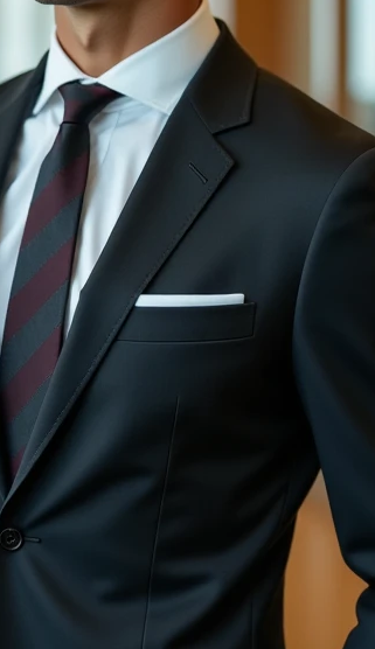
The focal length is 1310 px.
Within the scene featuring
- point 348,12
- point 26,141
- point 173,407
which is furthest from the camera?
point 348,12

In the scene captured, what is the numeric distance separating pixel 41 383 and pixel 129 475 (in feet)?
0.42

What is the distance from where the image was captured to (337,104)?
567cm

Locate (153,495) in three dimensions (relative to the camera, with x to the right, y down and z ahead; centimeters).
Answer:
(-3, 15, 119)

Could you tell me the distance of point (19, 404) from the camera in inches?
49.2

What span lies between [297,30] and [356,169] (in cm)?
516

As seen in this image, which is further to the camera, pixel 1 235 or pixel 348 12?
pixel 348 12

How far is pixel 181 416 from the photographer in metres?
1.18

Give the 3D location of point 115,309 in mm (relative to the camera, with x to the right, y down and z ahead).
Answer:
(-66, -13, 1189)

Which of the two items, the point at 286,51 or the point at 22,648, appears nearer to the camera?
the point at 22,648

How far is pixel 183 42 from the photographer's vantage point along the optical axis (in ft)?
4.30

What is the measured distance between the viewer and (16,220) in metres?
1.34

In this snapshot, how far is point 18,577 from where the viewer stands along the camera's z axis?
1.22 meters

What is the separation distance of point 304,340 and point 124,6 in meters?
0.39

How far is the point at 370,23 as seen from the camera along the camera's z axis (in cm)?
535

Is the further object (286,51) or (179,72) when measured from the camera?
(286,51)

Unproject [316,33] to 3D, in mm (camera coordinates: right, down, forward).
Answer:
(589, -1331, 5906)

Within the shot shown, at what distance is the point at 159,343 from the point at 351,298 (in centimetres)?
18

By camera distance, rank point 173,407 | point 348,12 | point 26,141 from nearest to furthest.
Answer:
point 173,407
point 26,141
point 348,12

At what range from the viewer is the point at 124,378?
1.18 m

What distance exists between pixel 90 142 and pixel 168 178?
4.9 inches

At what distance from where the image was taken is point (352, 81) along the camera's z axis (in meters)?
5.61

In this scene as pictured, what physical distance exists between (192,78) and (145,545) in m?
0.47
